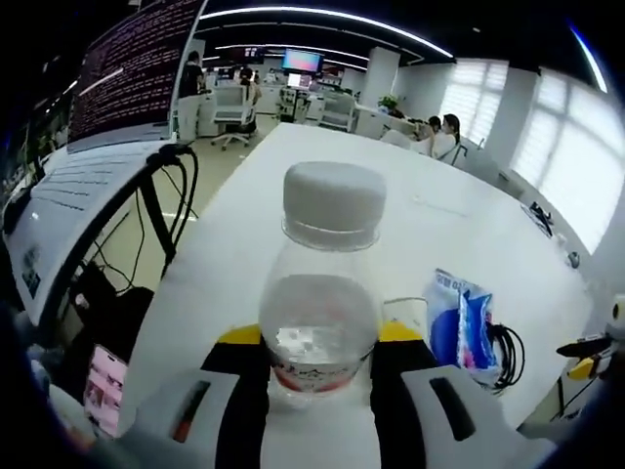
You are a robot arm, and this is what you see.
Can you tell how far the spot at pixel (233, 149) is from the camera? -> The spot at pixel (233, 149) appears at a camera distance of 2.58 metres.
What's the distance from my viewpoint to the spot at pixel (441, 112)? -> The estimated depth of the spot at pixel (441, 112) from the camera is 3.45 metres.
Find the distance between the spot at pixel (233, 149) and the spot at pixel (433, 76). -> The direct distance between the spot at pixel (233, 149) and the spot at pixel (433, 76) works out to 5.07 metres.
please estimate depth for the spot at pixel (433, 76) -> The camera sees the spot at pixel (433, 76) at a depth of 3.53 metres.
Which is farther away in this picture, the spot at pixel (441, 135) or the spot at pixel (270, 114)? -> From the camera's viewpoint, the farther of the spot at pixel (441, 135) and the spot at pixel (270, 114) is the spot at pixel (270, 114).
Of the two, the spot at pixel (162, 235) and the spot at pixel (227, 93), which is closest to the camera? -> Depth-wise, of the spot at pixel (162, 235) and the spot at pixel (227, 93), the nearer is the spot at pixel (162, 235).
Compute the norm of the vector from the spot at pixel (441, 112) to the spot at pixel (162, 235). -> A straight line from the spot at pixel (441, 112) to the spot at pixel (162, 235) would be 5.14 metres long.
Not the pixel distance, the real one: how far is the spot at pixel (441, 135) from the spot at pixel (270, 114)? -> Between the spot at pixel (441, 135) and the spot at pixel (270, 114), the distance is 3.74 metres.
